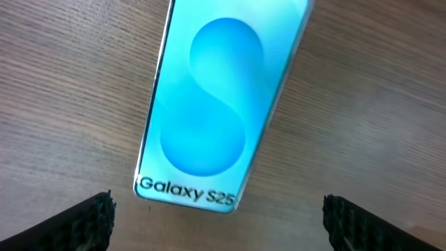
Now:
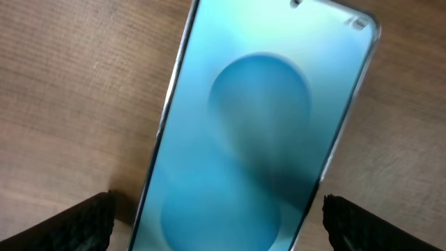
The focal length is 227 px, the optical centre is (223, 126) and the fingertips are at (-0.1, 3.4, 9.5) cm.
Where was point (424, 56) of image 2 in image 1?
[352, 20]
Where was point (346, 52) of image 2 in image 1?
[288, 17]
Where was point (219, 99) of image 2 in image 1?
[198, 51]
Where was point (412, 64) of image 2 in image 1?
[342, 27]
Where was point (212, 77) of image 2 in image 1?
[191, 35]
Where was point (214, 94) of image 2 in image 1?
[195, 47]
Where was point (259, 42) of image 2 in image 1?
[224, 11]
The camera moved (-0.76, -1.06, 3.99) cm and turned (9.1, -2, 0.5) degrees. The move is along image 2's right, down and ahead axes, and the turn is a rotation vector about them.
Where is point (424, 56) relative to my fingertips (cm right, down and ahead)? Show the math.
In image 1: (352, 20)
Lens distortion: small
Without the rotation = (352, 20) rotated by (-9.1, 2, -0.5) degrees = (354, 59)
Disparity in x = 354 − 424 = -70 px
Pixels from centre = 354 − 223 = 131 px
Depth = (focal length × move right − pixels from centre × move ahead) / disparity = (227 × (-0.76) − 131 × 3.99) / (-70) = (-172.52 − 522.69) / (-70) = -695.21 / (-70) = 9.9 cm
Right of the camera = (x − centre x) × depth / focal length = (424 − 223) × 9.9 / 227 = 8.8 cm
Down from the camera = (y − centre y) × depth / focal length = (56 − 126) × 9.9 / 227 = -3.1 cm
Offset = (right, down, depth) − fingertips = (8.8, -3.1, 9.9) − (-0.1, 3.4, 9.5) = (8.9, -6.5, 0.4) cm
Between the fingers? no
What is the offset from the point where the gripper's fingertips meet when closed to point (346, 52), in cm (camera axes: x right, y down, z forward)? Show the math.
In image 1: (288, 17)
Lens distortion: small
Without the rotation = (288, 17) rotated by (-9.1, 2, -0.5) degrees = (292, 57)
Disparity in x = 292 − 346 = -54 px
Pixels from centre = 292 − 223 = 69 px
Depth = (focal length × move right − pixels from centre × move ahead) / disparity = (227 × (-0.76) − 69 × 3.99) / (-54) = (-172.52 − 275.31) / (-54) = -447.83 / (-54) = 8.3 cm
Right of the camera = (x − centre x) × depth / focal length = (346 − 223) × 8.3 / 227 = 4.5 cm
Down from the camera = (y − centre y) × depth / focal length = (52 − 126) × 8.3 / 227 = -2.7 cm
Offset = (right, down, depth) − fingertips = (4.5, -2.7, 8.3) − (-0.1, 3.4, 9.5) = (4.6, -6.1, -1.2) cm
Between the fingers? no
